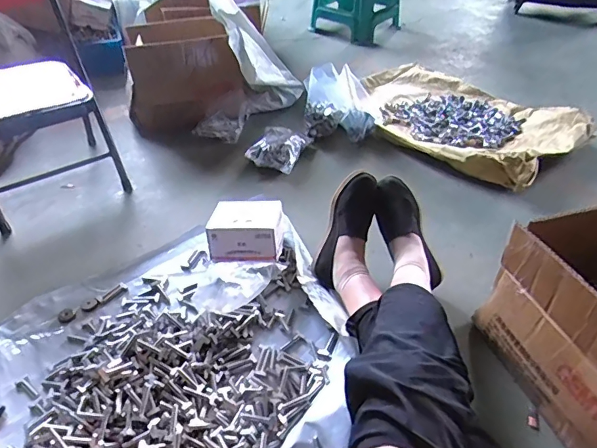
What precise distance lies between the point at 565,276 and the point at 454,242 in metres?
0.42

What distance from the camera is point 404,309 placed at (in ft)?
2.23

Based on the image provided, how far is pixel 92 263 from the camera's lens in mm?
1016

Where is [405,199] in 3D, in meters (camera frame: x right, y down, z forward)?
(0.218, -0.050, 0.921)

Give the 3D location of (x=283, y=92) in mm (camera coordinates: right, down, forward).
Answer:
(-53, -460, 1583)

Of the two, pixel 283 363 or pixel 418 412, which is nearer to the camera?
pixel 418 412

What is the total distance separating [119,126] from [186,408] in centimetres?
107.3

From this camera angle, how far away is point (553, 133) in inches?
54.85

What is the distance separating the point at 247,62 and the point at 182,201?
1.540ft

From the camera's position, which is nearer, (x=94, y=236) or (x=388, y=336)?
(x=388, y=336)

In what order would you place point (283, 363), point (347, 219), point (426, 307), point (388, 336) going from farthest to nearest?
point (347, 219), point (283, 363), point (426, 307), point (388, 336)

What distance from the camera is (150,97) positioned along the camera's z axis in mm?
1397

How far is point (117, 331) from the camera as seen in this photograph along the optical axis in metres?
0.83

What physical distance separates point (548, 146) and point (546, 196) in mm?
246

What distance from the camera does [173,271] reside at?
1.00 metres

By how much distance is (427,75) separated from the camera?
1705 millimetres

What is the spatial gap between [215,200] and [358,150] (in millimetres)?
491

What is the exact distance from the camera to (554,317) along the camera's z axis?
684mm

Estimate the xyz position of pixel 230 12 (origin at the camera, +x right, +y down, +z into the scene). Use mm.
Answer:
(-198, -616, 1314)

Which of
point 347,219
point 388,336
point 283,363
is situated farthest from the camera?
point 347,219

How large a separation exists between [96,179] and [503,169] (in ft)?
3.67

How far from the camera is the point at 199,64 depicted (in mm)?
1367

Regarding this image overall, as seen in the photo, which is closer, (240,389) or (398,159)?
(240,389)
